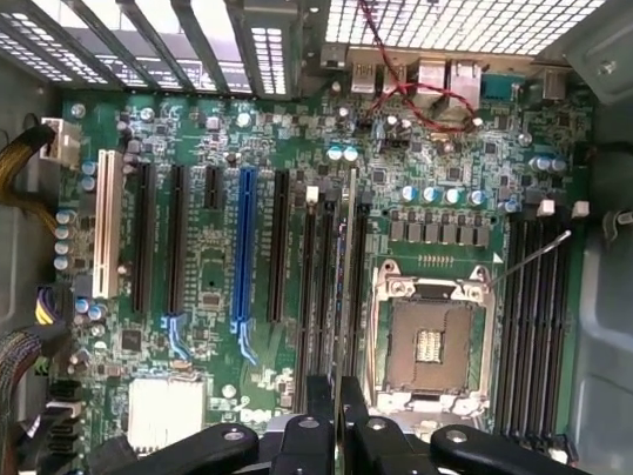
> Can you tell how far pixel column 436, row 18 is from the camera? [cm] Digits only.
21.5
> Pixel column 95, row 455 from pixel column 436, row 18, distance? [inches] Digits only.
10.5
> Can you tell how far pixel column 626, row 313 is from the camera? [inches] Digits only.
10.0
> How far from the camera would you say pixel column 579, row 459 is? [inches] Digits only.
10.9
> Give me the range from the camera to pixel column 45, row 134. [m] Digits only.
0.225
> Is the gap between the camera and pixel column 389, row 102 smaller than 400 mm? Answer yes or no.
Yes.
